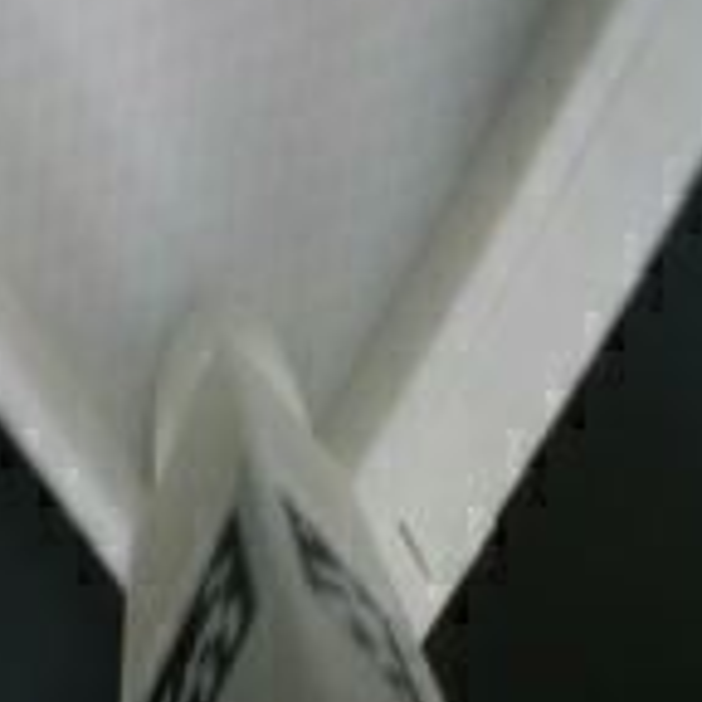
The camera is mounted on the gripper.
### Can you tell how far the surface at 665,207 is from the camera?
17.2 centimeters

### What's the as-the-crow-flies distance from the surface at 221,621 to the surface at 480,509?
9.4 centimeters

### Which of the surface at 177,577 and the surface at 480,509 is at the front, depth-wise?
The surface at 177,577

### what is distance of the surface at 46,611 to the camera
17.9 centimeters

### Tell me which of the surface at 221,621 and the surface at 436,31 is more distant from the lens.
The surface at 436,31

